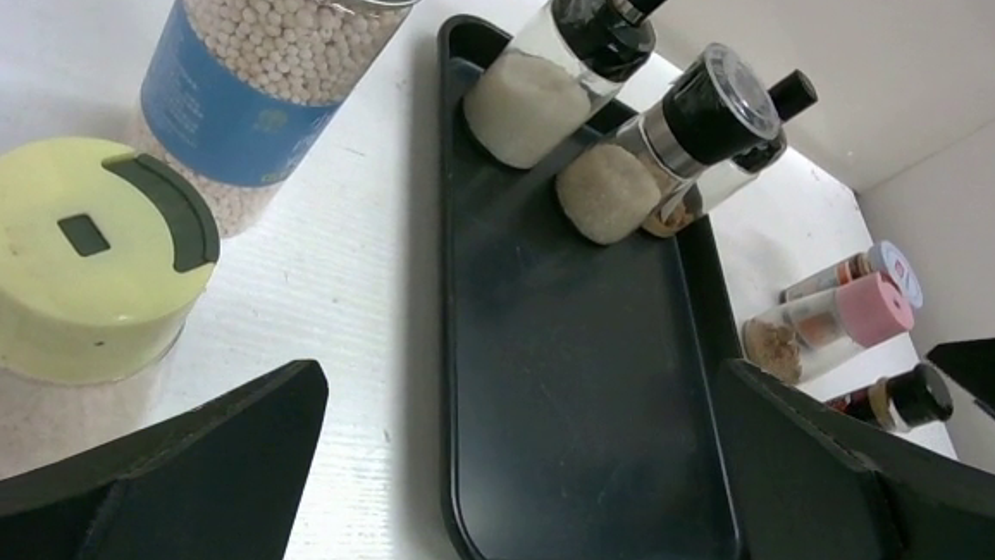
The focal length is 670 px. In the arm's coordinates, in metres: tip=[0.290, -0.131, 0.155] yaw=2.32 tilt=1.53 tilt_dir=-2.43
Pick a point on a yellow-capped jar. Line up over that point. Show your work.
Yellow-capped jar: pixel (109, 238)
Spot straight below the gripper: (269, 531)
Gap right in the image ≈ -0.081 m
Gap up in the image ≈ 0.020 m
Image right, in the arm's axes = (cos(yaw), sin(yaw)) = (cos(2.32), sin(2.32)) = (-0.681, 0.732)
Image up, in the arm's axes = (-sin(yaw), cos(yaw)) = (-0.732, -0.681)
Move = gap right × image right + gap up × image up = -0.081 × (-0.681, 0.732) + 0.020 × (-0.732, -0.681) = (0.041, -0.073) m
Target = tip + move = (0.290, -0.131) + (0.041, -0.073) = (0.331, -0.204) m
Distance to move = √(0.041² + (-0.073)²) = 0.084 m
Lined up to begin with (within 0.02 m)? 0.084 ≥ 0.02, so no
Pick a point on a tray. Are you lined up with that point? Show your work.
Tray: pixel (587, 350)
Spot straight below the gripper: (269, 531)
Gap right in the image ≈ 0.157 m
Gap up in the image ≈ 0.134 m
Image right, in the arm's axes = (cos(yaw), sin(yaw)) = (cos(2.32), sin(2.32)) = (-0.681, 0.732)
Image up, in the arm's axes = (-sin(yaw), cos(yaw)) = (-0.732, -0.681)
Move = gap right × image right + gap up × image up = 0.157 × (-0.681, 0.732) + 0.134 × (-0.732, -0.681) = (-0.205, 0.024) m
Target = tip + move = (0.290, -0.131) + (-0.205, 0.024) = (0.085, -0.107) m
Distance to move = √((-0.205)² + 0.024²) = 0.206 m
Lined up (within 0.02 m)? 0.206 ≥ 0.02, so no
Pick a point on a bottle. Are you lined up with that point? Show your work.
Bottle: pixel (582, 45)
Spot straight below the gripper: (269, 531)
Gap right in the image ≈ 0.069 m
Gap up in the image ≈ 0.239 m
Image right, in the arm's axes = (cos(yaw), sin(yaw)) = (cos(2.32), sin(2.32)) = (-0.681, 0.732)
Image up, in the arm's axes = (-sin(yaw), cos(yaw)) = (-0.732, -0.681)
Move = gap right × image right + gap up × image up = 0.069 × (-0.681, 0.732) + 0.239 × (-0.732, -0.681) = (-0.222, -0.112) m
Target = tip + move = (0.290, -0.131) + (-0.222, -0.112) = (0.068, -0.243) m
Distance to move = √((-0.222)² + (-0.112)²) = 0.249 m
Lined up (within 0.02 m)? 0.249 ≥ 0.02, so no
